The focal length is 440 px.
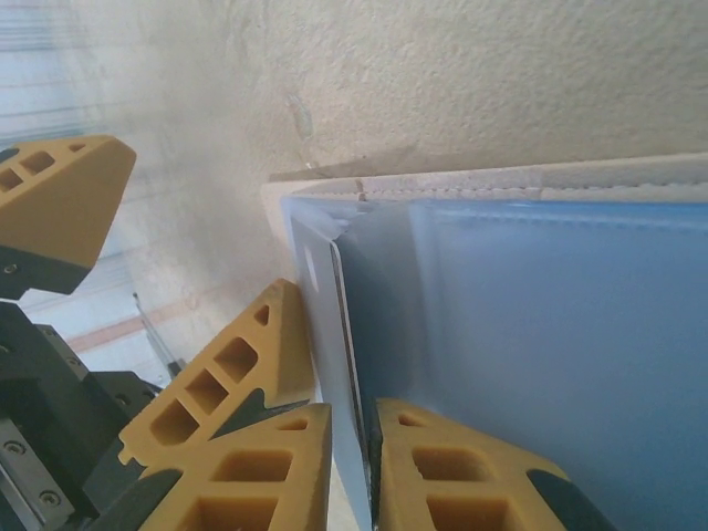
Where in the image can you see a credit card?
(346, 332)

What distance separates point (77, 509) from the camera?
0.424 ft

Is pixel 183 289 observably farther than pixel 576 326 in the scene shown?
Yes

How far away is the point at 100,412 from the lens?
6.16 inches

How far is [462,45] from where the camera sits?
2.77 inches

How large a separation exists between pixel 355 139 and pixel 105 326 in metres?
0.71

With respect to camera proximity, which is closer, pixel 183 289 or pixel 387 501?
pixel 387 501

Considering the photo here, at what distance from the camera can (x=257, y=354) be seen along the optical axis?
13.2cm

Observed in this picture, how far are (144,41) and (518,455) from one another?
23.6cm

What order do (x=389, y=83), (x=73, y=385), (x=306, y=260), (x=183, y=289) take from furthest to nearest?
(x=183, y=289)
(x=73, y=385)
(x=306, y=260)
(x=389, y=83)

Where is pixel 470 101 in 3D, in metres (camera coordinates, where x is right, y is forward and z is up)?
(0.020, 0.073, 0.027)

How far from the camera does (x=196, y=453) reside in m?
0.07

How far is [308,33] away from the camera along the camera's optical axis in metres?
0.10

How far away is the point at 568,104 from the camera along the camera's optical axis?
0.06 m

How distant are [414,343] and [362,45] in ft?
0.21

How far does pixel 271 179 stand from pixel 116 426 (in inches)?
4.12

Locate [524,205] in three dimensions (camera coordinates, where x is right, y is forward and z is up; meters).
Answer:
(0.027, 0.067, 0.009)

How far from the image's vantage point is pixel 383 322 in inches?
4.24
